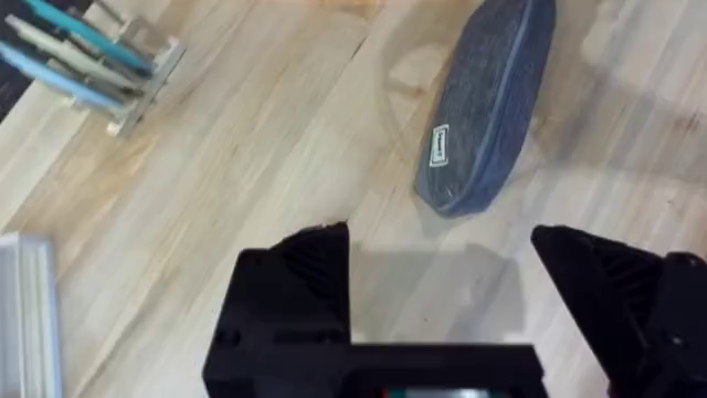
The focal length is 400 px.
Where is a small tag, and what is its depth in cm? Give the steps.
Pixel: (438, 148)
Endpoints: (438, 166), (440, 125)
Size in the image = √((440 − 438)² + (166 − 125)²) = 41 px
True size ≈ 3.6 cm
Depth = focal length × true size / size in the image = 400 × 3.6 / 41 = 35.1 cm
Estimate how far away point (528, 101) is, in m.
0.34
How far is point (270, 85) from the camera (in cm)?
44.3
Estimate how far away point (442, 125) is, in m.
0.35
